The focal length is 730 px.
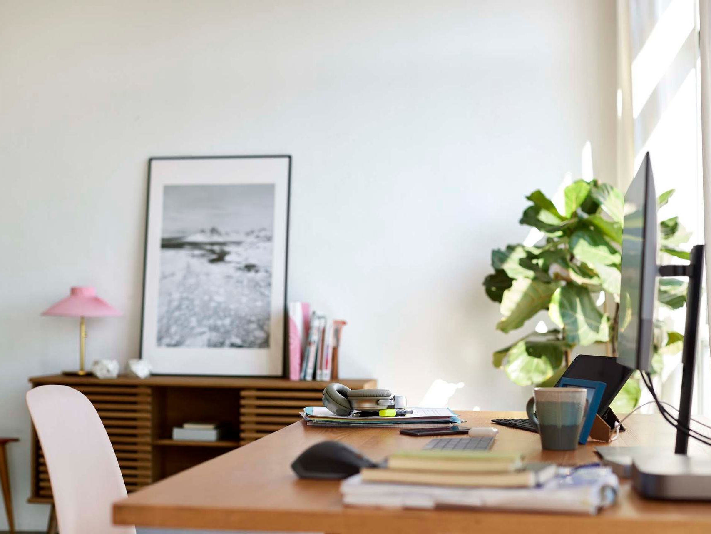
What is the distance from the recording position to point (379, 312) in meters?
4.02

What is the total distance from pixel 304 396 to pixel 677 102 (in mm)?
2260

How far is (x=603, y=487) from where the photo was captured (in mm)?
917

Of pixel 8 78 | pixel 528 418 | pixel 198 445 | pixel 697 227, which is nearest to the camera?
pixel 528 418

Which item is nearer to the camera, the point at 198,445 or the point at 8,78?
the point at 198,445

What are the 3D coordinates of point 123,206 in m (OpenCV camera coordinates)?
(-1.36, -0.36, 4.34)

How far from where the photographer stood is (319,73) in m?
4.20

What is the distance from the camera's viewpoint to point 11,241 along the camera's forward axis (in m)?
4.43

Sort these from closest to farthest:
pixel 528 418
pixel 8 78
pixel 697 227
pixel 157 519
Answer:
1. pixel 157 519
2. pixel 528 418
3. pixel 697 227
4. pixel 8 78

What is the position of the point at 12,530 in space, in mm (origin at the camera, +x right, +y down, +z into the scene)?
(-1938, 1489, 4185)

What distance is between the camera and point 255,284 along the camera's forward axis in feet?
13.5

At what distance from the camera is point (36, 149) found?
14.7 ft

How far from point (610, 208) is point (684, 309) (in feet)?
1.89

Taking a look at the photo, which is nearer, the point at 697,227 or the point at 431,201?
the point at 697,227

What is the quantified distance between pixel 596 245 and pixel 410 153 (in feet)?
4.16

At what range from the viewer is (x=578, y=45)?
394 centimetres

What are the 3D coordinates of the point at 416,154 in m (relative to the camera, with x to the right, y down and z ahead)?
(0.34, -0.62, 4.06)

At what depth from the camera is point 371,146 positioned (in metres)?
4.11

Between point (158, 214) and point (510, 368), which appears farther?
point (158, 214)

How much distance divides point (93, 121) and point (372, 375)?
225 centimetres

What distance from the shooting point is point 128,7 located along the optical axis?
446 centimetres

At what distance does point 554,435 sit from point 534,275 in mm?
2146

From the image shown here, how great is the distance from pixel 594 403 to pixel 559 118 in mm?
2759
